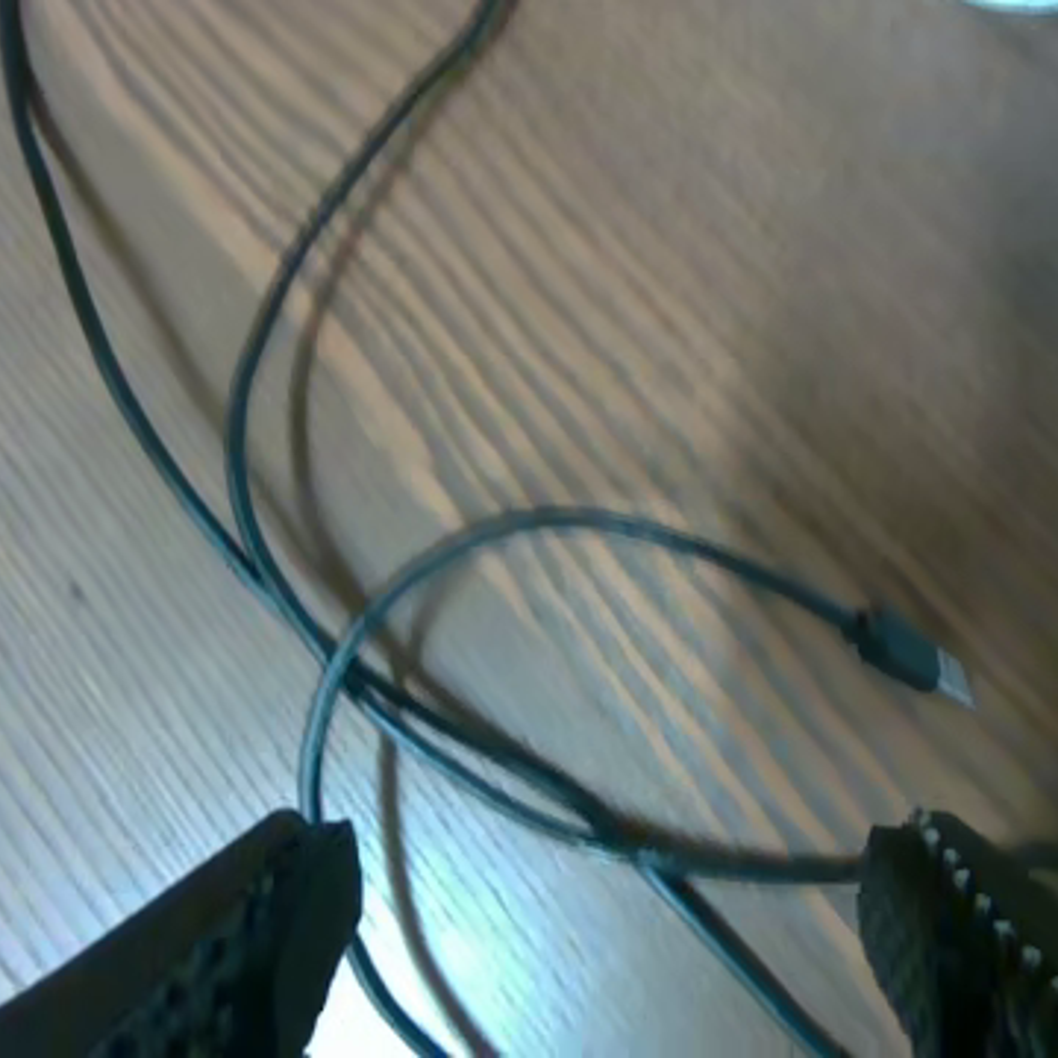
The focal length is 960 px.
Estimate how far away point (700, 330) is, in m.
0.241
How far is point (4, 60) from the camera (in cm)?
25.9
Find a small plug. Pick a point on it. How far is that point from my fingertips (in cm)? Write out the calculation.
Where the fingertips would meet: at (603, 868), depth ~ 9.5 cm
Small plug: at (894, 648), depth ~ 22.6 cm
Ahead = object depth - fingertip depth = 22.6 - 9.5 = 13.1 cm
Right of the fingertips ~ 6.8 cm
Down from the fingertips ~ -0.6 cm
Straight-line distance = sqrt(ahead**2 + right**2 + down**2) = sqrt(13.1**2 + 6.8**2 + (-0.6)**2) = 14.8 cm
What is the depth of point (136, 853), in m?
0.223
